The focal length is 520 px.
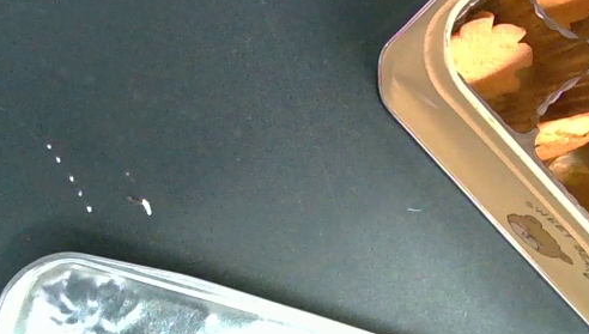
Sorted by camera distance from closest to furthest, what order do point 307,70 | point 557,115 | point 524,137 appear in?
1. point 524,137
2. point 557,115
3. point 307,70

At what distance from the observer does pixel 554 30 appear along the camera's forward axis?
0.174 m

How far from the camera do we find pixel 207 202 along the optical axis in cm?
19.6

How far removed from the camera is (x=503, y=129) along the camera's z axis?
0.159 meters

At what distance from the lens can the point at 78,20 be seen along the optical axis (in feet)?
0.612

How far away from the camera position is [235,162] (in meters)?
0.198

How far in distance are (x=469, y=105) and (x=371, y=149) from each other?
56 mm

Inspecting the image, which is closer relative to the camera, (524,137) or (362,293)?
(524,137)

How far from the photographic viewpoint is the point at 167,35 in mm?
193

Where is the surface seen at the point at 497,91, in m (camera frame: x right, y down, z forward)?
(0.074, -0.028, 0.189)

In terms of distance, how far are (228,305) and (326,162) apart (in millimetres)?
66

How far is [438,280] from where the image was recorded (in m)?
0.215

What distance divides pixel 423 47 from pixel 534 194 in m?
0.060

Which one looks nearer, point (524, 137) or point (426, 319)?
point (524, 137)

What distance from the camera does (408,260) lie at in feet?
0.696

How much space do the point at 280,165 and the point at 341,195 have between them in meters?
0.027

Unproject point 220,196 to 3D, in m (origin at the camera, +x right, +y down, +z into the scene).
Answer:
(-0.028, 0.011, 0.197)

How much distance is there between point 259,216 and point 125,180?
51 millimetres

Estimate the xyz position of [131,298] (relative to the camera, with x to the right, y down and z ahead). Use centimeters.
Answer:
(-5.8, 4.7, 18.8)

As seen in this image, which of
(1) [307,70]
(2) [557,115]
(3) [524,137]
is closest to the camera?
(3) [524,137]

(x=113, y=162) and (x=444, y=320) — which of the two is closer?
(x=113, y=162)

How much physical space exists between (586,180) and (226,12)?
0.482 ft

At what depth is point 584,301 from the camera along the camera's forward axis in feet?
0.688
